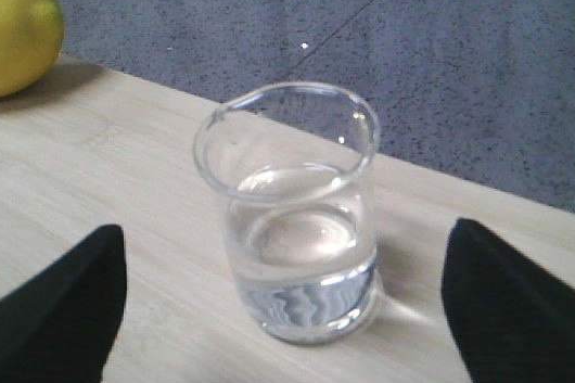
The lemon appears at a camera distance of 24.8 cm.
Aiming the tool tip at the lemon without moving forward requires 13.3 cm to the left and 2.4 cm up.
To be level with the wooden board near [65, 157], the gripper must still advance 11.7 cm.
With respect to the gripper tips, the lateral displacement of the wooden board near [65, 157] is 9.9 cm to the left.
